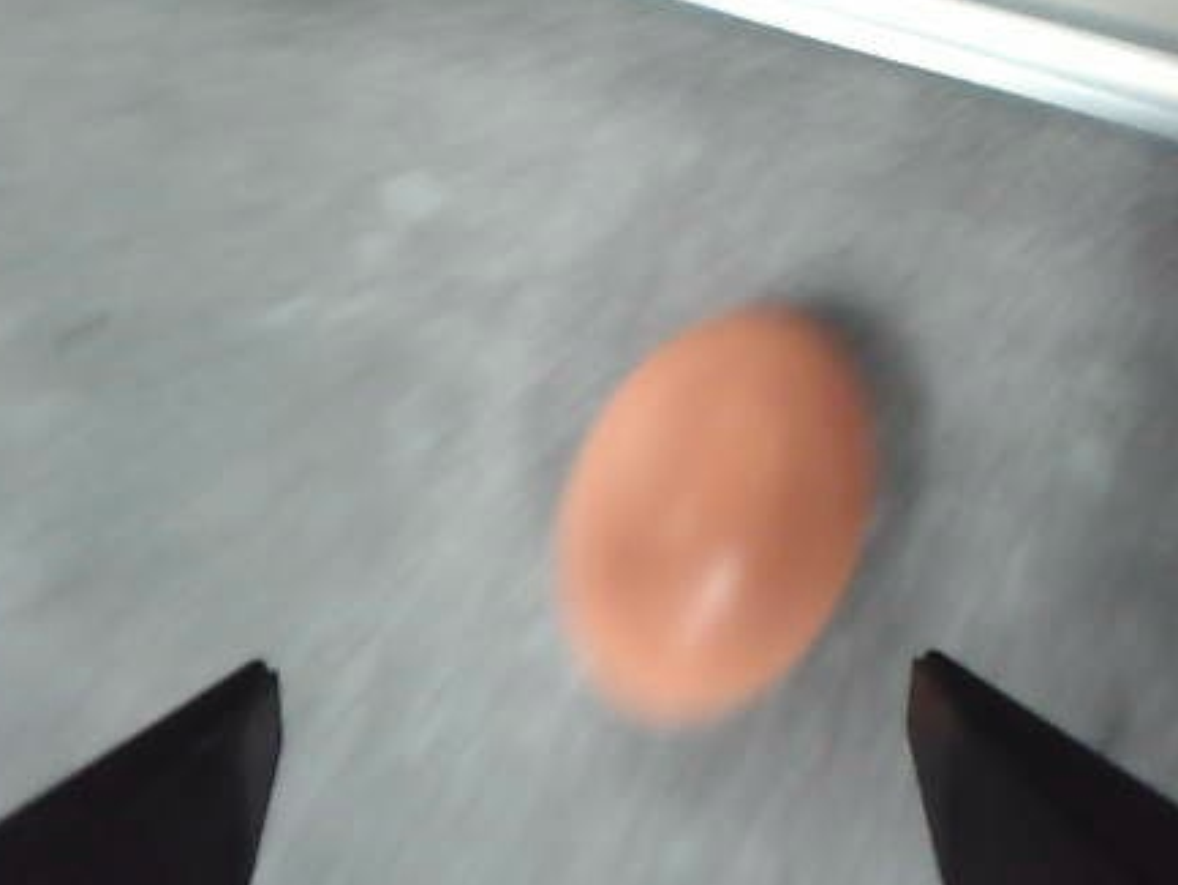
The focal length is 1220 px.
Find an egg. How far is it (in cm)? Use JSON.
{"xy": [719, 488], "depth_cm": 16.2}
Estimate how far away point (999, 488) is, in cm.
19.3
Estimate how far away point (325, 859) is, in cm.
20.3
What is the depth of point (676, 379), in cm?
16.9
